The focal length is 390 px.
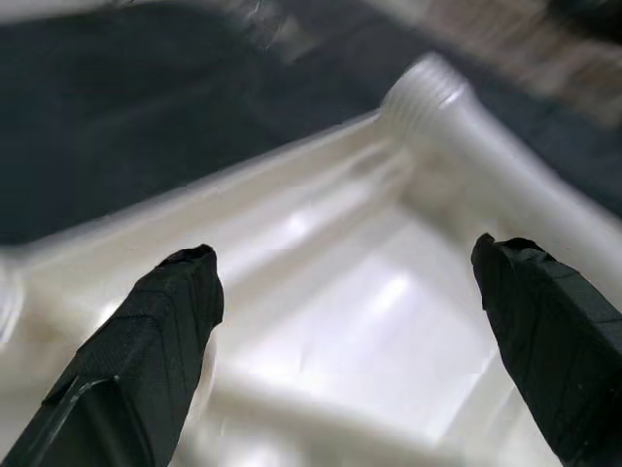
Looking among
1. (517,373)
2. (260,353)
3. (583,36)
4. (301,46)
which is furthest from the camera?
(583,36)

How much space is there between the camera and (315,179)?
25.9 cm

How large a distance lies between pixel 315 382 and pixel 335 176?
0.455 ft

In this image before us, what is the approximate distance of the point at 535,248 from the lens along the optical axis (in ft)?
0.304

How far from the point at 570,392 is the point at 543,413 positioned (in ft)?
0.039

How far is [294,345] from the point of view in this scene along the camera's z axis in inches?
7.25

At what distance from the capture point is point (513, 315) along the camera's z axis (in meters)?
0.086

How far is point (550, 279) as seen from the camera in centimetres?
7.6

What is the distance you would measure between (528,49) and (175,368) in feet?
3.307

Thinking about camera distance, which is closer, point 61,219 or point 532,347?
point 532,347

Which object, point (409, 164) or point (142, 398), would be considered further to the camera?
point (409, 164)

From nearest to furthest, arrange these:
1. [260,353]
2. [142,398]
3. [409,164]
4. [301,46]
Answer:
[142,398] → [260,353] → [409,164] → [301,46]

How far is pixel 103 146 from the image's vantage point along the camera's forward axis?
259 millimetres

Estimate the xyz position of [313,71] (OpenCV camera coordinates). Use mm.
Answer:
(3, -162, 410)

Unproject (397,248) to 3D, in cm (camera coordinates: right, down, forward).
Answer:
(5.4, 1.4, 24.4)

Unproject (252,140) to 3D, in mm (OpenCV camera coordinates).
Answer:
(-44, -65, 298)

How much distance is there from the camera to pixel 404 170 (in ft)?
0.918

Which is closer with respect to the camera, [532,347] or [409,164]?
[532,347]

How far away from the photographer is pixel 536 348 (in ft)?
0.254

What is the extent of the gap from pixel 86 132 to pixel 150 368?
0.820 feet

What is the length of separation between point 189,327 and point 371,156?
0.738 feet

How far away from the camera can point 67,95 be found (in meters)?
0.285

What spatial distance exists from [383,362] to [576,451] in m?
0.125
